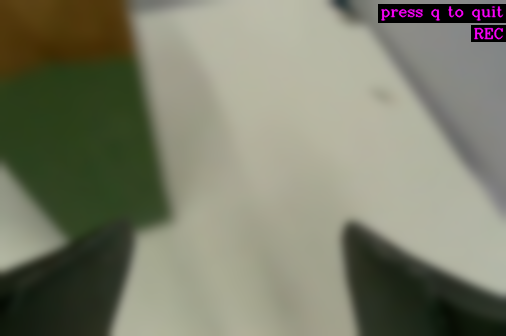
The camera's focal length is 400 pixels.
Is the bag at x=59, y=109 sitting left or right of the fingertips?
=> left
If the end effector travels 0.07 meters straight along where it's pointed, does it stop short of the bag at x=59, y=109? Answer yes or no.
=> Yes.
